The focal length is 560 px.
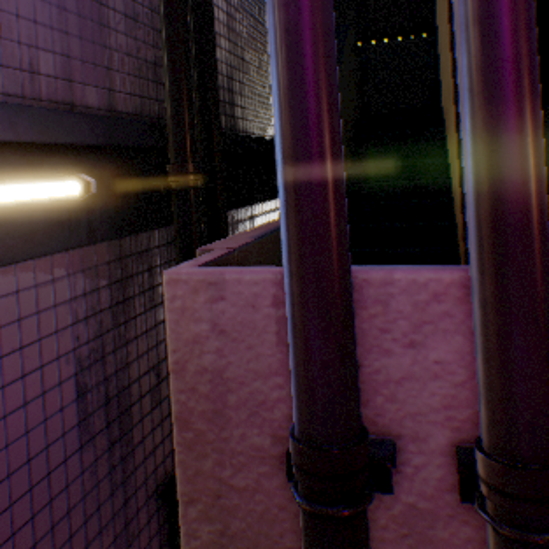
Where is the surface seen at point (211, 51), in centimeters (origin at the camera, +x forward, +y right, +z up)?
(421, -51, 178)

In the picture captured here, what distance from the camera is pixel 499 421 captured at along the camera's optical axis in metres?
1.63

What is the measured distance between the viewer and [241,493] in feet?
7.77

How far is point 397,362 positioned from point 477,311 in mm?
539

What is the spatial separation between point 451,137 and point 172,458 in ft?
11.8

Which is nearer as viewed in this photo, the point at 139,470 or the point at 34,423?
the point at 34,423

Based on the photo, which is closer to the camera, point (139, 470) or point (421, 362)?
point (421, 362)

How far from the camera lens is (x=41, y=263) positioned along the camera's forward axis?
2.89 metres

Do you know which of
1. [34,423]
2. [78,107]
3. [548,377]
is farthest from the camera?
[78,107]

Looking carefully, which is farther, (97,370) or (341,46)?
(341,46)

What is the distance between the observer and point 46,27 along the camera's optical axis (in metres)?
2.82

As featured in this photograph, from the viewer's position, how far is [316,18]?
5.02 ft

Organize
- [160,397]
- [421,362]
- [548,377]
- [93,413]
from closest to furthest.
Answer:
1. [548,377]
2. [421,362]
3. [93,413]
4. [160,397]

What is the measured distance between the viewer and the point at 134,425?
3884mm

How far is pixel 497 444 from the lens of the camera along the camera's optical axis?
165 centimetres

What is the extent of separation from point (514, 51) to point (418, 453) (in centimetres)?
140

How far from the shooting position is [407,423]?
2136mm

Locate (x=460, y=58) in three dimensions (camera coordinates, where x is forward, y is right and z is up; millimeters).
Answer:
(1492, 506, 597)

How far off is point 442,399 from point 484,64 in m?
1.16

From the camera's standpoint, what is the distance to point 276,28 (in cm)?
156

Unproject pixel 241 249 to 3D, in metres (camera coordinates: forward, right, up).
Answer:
(2.93, -0.18, 0.15)

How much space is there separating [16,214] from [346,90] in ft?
17.4

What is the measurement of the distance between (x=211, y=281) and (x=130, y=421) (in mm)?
1978
